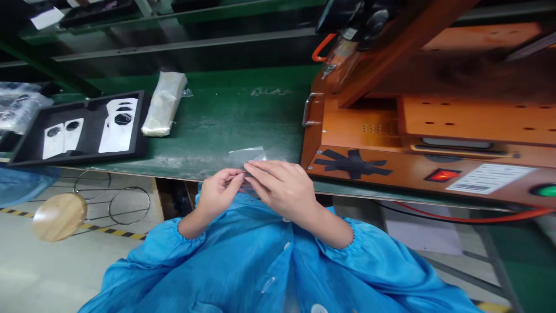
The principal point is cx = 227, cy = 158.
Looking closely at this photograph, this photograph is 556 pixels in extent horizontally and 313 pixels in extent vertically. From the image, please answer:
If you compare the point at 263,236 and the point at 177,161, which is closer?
the point at 263,236

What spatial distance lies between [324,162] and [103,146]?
57.6 cm

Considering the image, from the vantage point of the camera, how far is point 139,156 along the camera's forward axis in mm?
418

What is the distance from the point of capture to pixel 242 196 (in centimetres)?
44.3

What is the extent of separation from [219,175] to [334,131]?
8.86 inches

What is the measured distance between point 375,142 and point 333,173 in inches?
3.58

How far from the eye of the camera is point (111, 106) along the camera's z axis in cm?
43.2

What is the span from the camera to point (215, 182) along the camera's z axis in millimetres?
250

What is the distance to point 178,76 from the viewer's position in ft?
1.47

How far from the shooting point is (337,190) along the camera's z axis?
0.30 meters

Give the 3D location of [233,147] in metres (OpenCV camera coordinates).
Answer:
(0.016, -0.039, 0.373)

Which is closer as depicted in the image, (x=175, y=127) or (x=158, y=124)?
(x=158, y=124)

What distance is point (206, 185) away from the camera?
0.821ft

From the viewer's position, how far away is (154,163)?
396 millimetres

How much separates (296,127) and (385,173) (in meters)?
0.21

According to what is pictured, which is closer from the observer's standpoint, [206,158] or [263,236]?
[263,236]

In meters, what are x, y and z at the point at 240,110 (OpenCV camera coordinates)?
(0.039, -0.187, 0.408)

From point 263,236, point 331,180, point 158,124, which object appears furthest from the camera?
point 158,124

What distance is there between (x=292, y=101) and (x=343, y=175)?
28.6 centimetres

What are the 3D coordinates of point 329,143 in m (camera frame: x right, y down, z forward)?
(0.173, -0.033, 0.234)

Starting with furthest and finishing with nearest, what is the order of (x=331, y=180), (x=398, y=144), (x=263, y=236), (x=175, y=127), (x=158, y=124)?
(x=175, y=127)
(x=158, y=124)
(x=331, y=180)
(x=263, y=236)
(x=398, y=144)

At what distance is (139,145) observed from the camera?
0.42 metres

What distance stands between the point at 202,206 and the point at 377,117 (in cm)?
36.5
